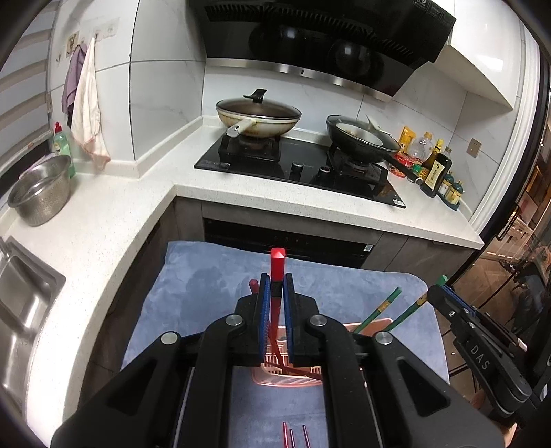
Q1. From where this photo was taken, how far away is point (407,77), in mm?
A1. 615 mm or so.

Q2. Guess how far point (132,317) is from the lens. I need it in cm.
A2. It's roughly 38.3 cm from the lens.

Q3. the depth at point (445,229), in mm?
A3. It's about 641 mm away.

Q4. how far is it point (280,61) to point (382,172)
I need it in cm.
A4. 63.6 cm or so.

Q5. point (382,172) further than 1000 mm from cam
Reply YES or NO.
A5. NO

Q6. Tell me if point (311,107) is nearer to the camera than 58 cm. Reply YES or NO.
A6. NO

